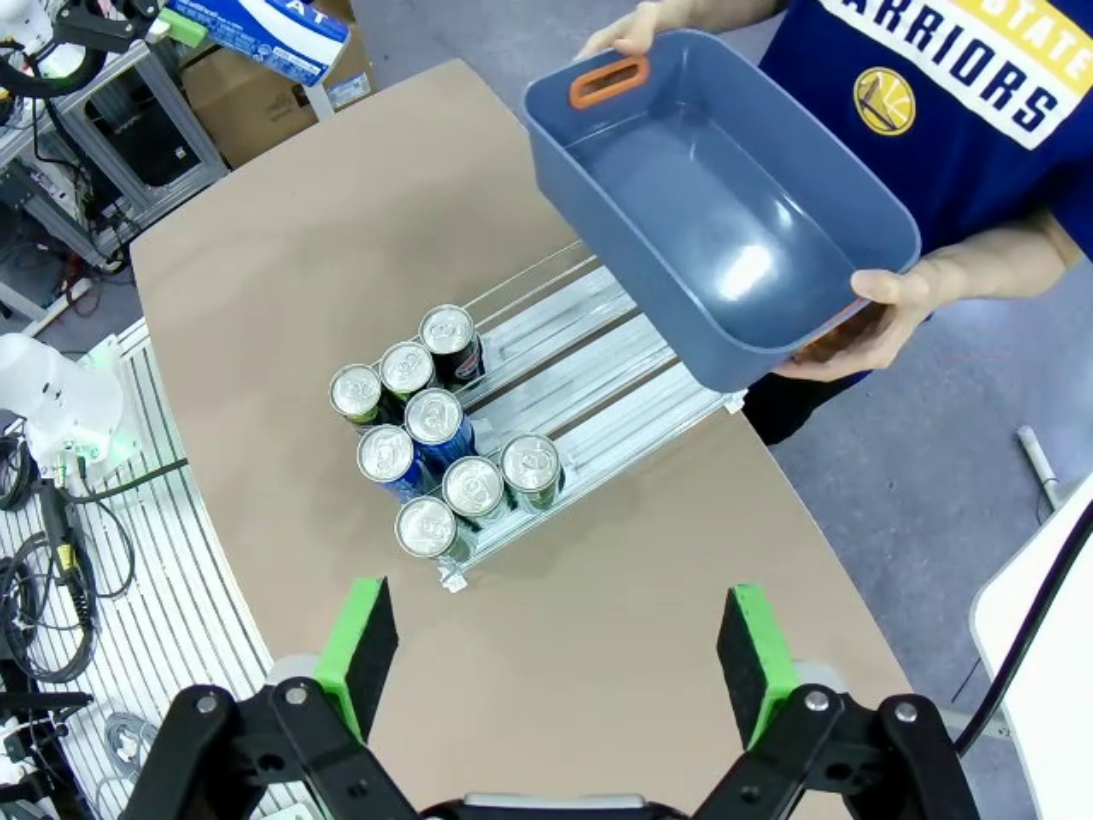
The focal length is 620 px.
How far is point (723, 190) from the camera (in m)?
0.50
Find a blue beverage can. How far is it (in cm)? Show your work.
Pixel: (438, 422)
Opposite edges: (416, 442), (464, 413)
Size in pixels = √((464 − 416)² + (442 − 413)²) = 56 px
Physical size ≈ 4.9 cm
Distance from the camera = focal length × physical size ÷ size in pixels = 620 × 4.9 ÷ 56 = 54.2 cm
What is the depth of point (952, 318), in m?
1.67
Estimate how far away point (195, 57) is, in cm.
156.0
